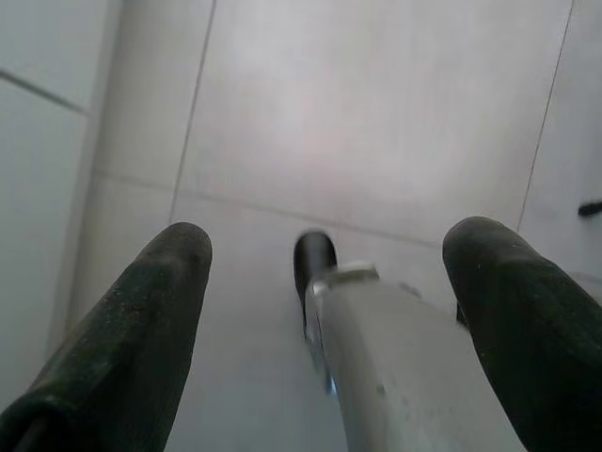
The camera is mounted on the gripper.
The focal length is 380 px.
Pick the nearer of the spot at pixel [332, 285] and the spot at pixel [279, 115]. The nearer one is the spot at pixel [332, 285].
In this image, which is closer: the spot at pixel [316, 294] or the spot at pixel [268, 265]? That's the spot at pixel [316, 294].
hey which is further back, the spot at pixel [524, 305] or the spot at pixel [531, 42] That would be the spot at pixel [531, 42].
